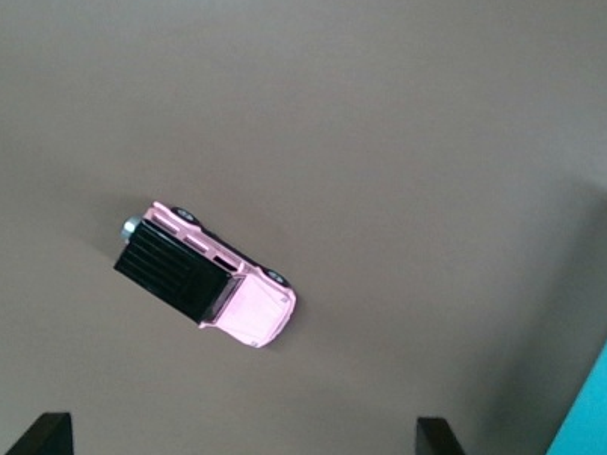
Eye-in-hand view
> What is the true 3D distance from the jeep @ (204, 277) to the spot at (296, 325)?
Roughly 9 centimeters in a straight line.
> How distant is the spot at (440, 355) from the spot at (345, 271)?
~10 centimeters
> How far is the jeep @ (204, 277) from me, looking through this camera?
It's roughly 39 centimeters from the lens.
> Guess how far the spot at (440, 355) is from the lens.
It's about 44 centimeters away.
